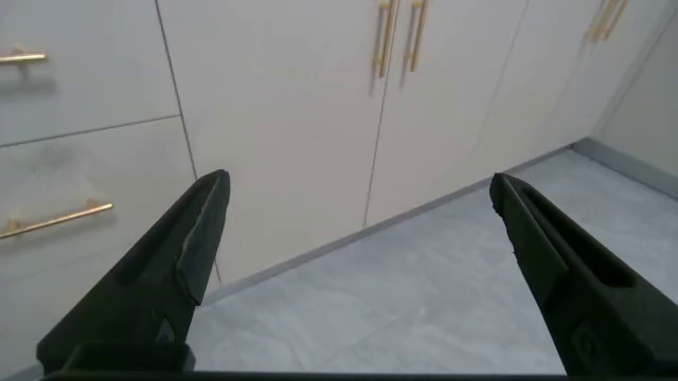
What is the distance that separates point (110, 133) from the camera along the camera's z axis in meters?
0.488

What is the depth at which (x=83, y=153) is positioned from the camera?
0.484 metres

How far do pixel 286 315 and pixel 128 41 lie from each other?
0.680 meters

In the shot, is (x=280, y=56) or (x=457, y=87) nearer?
(x=280, y=56)

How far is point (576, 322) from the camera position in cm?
8.0

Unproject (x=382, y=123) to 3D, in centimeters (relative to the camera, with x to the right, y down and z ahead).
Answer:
(10.5, -15.4, 78.9)

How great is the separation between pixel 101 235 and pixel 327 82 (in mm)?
470

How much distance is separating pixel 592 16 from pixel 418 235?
2.714 feet

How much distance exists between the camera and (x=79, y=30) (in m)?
0.403

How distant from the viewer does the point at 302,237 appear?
34.96 inches

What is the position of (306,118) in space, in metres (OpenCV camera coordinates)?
(-0.058, -0.140, 0.666)

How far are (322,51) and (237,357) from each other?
0.682 metres

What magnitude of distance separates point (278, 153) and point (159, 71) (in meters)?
0.258

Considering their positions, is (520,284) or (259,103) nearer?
(259,103)

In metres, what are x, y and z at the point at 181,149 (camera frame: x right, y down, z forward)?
(-0.253, -0.067, 0.562)

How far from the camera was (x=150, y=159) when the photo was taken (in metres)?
0.544

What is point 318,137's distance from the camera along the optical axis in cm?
71.2

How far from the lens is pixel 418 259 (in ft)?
3.426

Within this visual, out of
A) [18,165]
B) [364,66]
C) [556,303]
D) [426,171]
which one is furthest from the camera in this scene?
[426,171]

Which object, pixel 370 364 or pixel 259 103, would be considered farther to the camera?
pixel 370 364

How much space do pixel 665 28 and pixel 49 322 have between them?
204.4 centimetres

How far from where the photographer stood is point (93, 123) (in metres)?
0.470

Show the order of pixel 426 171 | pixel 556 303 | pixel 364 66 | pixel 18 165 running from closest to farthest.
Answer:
pixel 556 303 < pixel 18 165 < pixel 364 66 < pixel 426 171
